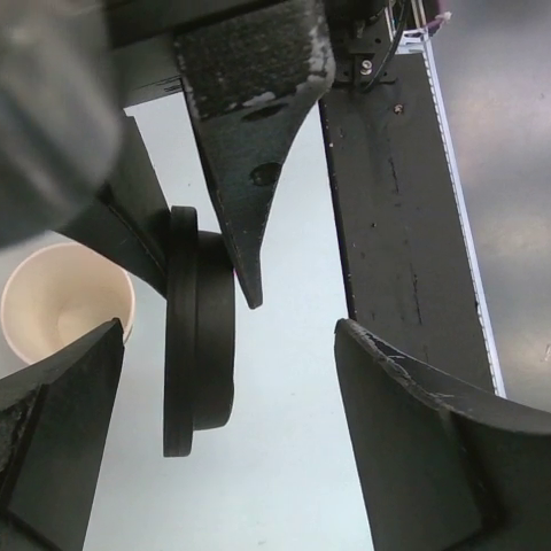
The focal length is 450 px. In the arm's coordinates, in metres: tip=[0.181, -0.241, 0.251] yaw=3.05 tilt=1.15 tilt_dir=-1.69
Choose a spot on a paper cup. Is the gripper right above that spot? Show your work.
Paper cup: at (66, 289)
Spot straight below the gripper: (226, 332)
Gap right in the image ≈ -0.123 m
Gap up in the image ≈ 0.067 m
Image right, in the arm's axes = (cos(yaw), sin(yaw)) = (cos(3.05), sin(3.05)) = (-0.996, 0.091)
Image up, in the arm's axes = (-sin(yaw), cos(yaw)) = (-0.091, -0.996)
Move = gap right * image right + gap up * image up = -0.123 * (-0.996, 0.091) + 0.067 * (-0.091, -0.996) = (0.116, -0.078) m
New position = tip + move = (0.181, -0.241) + (0.116, -0.078) = (0.297, -0.319) m
Length of the move = sqrt(0.116^2 + (-0.078)^2) = 0.140 m
Lined up (within 0.02 m)? 0.140 >= 0.02, so no
